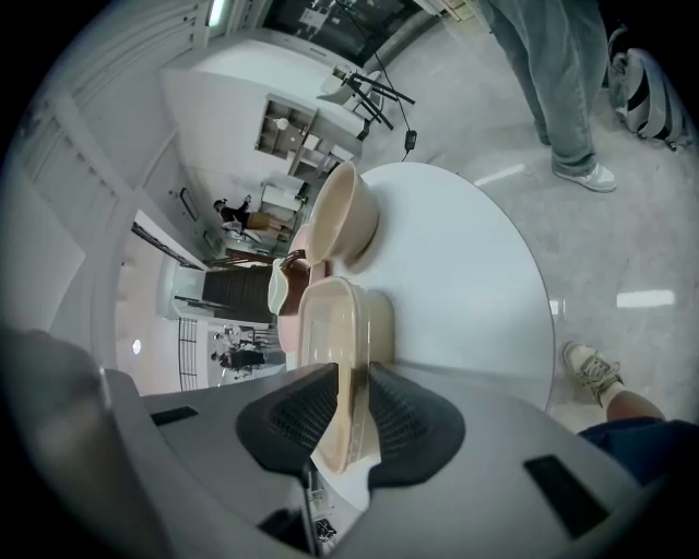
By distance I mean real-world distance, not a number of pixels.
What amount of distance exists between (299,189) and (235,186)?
1.516 m

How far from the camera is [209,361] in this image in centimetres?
541.5

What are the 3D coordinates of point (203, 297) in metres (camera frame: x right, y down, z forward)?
(-6.874, 0.735, 6.109)

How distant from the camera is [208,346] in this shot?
18.153 feet

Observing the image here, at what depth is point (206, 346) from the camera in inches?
216.57

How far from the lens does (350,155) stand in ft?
6.188

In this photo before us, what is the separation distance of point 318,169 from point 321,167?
9.2 centimetres

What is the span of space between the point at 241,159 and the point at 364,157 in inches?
89.81

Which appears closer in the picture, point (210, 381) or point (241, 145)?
point (241, 145)

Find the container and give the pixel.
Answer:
[334, 326]

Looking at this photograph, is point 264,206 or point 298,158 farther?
point 264,206

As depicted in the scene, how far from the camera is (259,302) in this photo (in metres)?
4.444

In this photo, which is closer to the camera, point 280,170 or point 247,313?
point 280,170

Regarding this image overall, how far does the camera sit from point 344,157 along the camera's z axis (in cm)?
192.6

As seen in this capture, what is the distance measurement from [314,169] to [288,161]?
44.3 cm

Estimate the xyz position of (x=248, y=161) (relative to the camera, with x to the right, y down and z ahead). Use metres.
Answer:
(-1.898, -2.192, 2.326)

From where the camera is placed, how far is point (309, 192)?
2.667 m

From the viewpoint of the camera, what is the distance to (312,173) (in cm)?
245.8
